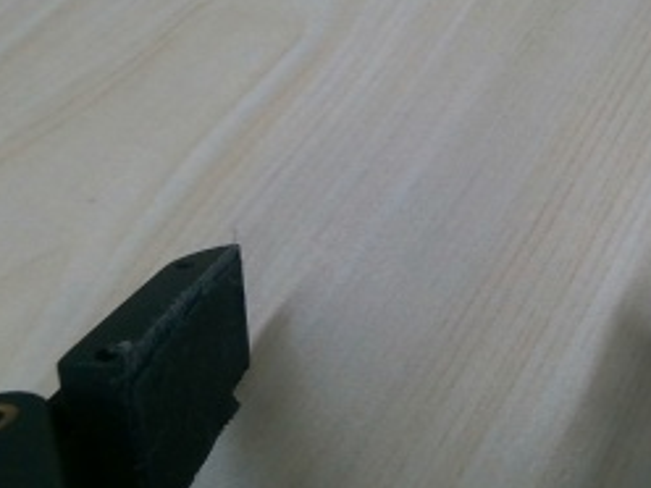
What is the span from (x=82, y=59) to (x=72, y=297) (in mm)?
62

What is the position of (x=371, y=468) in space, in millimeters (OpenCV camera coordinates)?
(8, 38, 97)

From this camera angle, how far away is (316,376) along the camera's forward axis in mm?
105

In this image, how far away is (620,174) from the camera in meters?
0.110

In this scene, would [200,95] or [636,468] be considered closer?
[636,468]

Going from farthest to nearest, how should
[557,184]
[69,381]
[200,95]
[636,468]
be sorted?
[200,95] → [557,184] → [636,468] → [69,381]

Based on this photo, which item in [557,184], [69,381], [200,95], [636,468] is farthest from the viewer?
[200,95]

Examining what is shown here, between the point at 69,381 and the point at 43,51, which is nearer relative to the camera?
the point at 69,381

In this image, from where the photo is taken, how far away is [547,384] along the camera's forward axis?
97mm

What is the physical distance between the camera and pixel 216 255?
88 millimetres

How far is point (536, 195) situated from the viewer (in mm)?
112

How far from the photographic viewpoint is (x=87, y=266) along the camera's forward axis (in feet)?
0.402

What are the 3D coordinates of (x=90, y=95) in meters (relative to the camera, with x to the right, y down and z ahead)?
(-0.053, -0.034, 0.142)

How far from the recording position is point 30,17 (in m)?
0.156

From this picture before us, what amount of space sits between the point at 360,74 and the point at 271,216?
0.131 ft

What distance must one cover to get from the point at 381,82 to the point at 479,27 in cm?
2.8

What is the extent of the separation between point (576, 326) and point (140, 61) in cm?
11.6

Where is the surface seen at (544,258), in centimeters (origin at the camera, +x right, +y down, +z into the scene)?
(4.3, 0.3, 10.6)

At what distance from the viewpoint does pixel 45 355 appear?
0.116 meters

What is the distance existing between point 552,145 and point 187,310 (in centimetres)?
8.2

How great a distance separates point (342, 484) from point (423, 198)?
0.184 ft

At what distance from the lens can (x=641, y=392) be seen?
93mm
